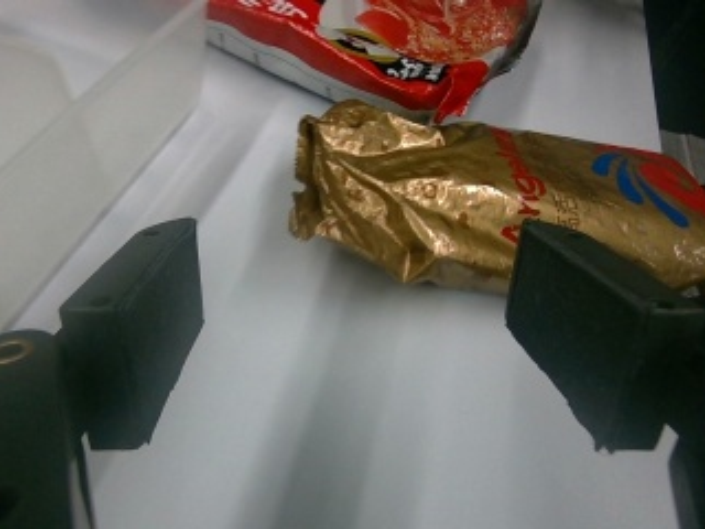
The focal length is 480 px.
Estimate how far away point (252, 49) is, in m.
0.221
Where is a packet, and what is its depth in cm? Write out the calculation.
Position in the image: (399, 54)
Edge pixels: (247, 60), (514, 60)
Span in pixels = 514 − 247 = 267 px
Physical span ≈ 12.4 cm
Distance = focal length × physical span / span in pixels = 480 × 12.4 / 267 = 22.3 cm
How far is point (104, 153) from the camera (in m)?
0.155
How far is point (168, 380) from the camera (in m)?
0.088
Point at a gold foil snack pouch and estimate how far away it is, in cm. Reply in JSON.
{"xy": [421, 192], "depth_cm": 16.3}
